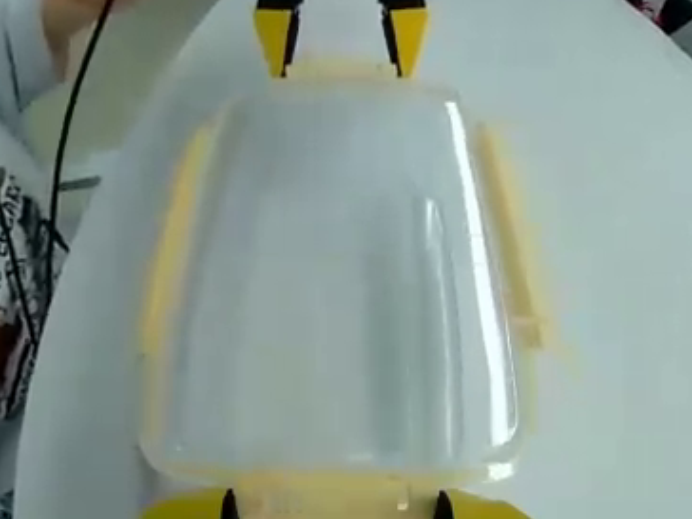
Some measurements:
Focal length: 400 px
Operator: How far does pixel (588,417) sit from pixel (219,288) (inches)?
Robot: Approximately 9.3 in.
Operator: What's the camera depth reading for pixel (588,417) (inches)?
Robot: About 7.8 in.
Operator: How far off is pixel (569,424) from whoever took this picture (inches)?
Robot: It's 7.7 in away.
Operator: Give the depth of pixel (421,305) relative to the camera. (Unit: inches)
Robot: Its depth is about 8.9 in.
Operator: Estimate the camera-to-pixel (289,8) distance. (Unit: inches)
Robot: Maybe 7.6 in.
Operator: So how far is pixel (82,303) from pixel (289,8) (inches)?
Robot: Looks like 8.7 in.
